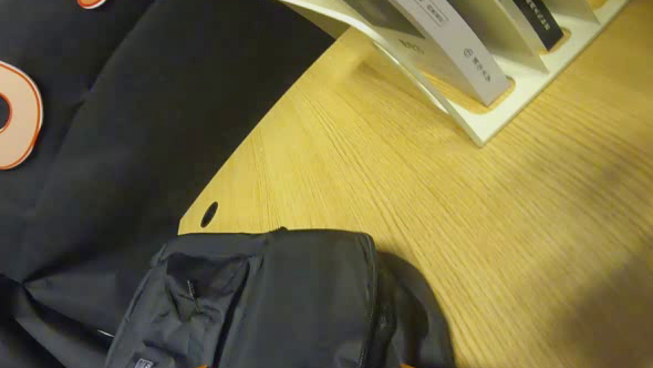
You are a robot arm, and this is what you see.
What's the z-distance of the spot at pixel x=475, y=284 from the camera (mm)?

197

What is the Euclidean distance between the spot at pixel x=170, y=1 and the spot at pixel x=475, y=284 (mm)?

635

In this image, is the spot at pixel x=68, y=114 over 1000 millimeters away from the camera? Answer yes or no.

No

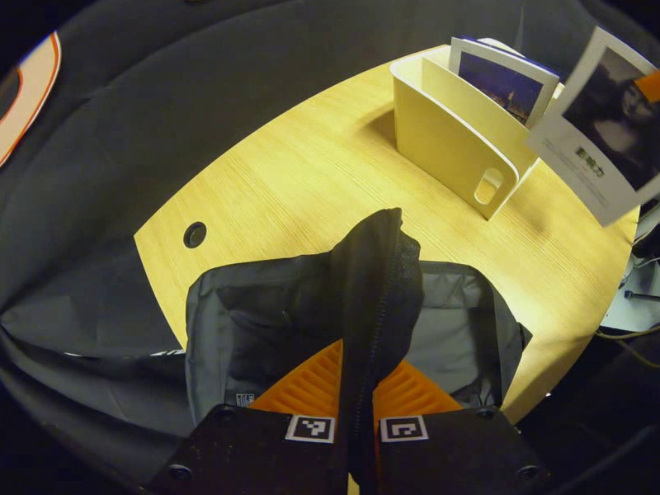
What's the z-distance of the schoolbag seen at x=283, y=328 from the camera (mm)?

323

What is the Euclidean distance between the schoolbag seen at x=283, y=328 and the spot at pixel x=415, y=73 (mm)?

465

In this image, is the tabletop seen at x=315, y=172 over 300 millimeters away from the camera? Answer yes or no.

Yes

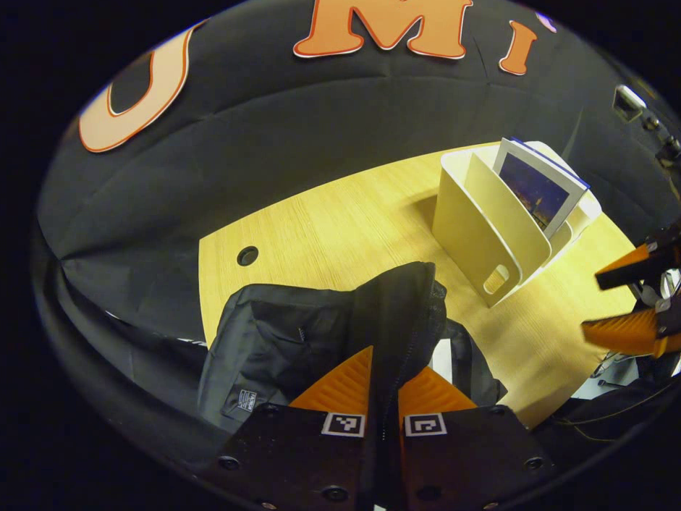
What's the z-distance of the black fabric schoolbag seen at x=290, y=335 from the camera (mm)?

329

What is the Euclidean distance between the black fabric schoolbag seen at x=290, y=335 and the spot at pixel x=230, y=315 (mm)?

110

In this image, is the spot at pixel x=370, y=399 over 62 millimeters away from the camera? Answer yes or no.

Yes

